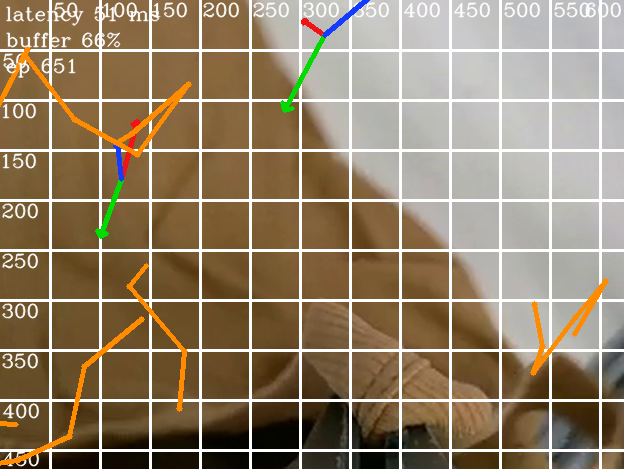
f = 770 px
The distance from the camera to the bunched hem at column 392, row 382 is 12.4 centimetres.
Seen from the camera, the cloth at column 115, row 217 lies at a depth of 35.6 centimetres.
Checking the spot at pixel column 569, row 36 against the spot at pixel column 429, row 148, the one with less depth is the spot at pixel column 429, row 148.
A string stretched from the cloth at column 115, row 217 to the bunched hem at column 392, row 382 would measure 25.5 centimetres.
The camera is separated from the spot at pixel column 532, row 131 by 52.3 centimetres.
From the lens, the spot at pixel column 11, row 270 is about 32.9 centimetres away.
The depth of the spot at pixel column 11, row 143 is 34.7 centimetres.
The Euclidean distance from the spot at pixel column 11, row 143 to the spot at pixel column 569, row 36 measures 41.2 centimetres.
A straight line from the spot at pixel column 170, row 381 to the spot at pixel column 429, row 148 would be 22.3 centimetres long.
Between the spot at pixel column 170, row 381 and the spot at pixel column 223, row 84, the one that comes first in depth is the spot at pixel column 170, row 381.
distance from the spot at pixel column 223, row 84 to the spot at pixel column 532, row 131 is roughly 22.7 centimetres
